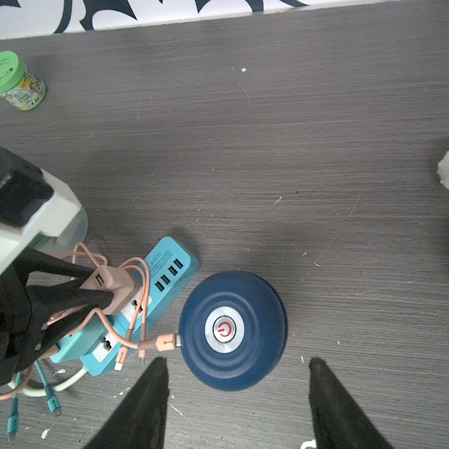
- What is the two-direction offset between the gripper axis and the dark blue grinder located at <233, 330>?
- Left by 0.013 m, down by 0.054 m
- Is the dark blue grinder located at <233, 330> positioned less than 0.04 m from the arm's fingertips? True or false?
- False
